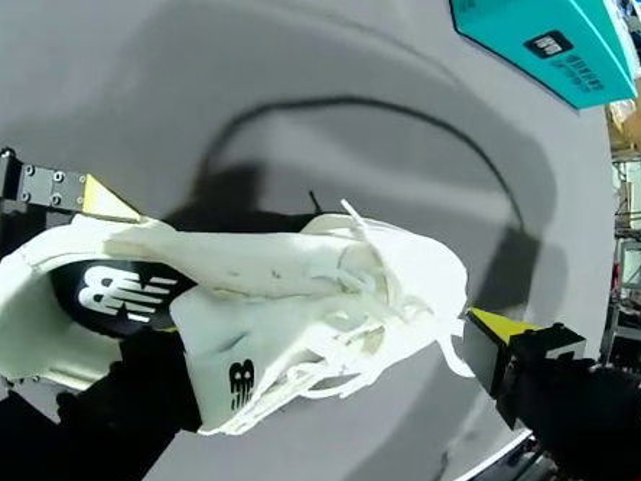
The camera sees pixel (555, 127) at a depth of 35.0 cm.
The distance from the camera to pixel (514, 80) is 30.6 cm.
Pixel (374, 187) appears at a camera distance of 23.8 cm.
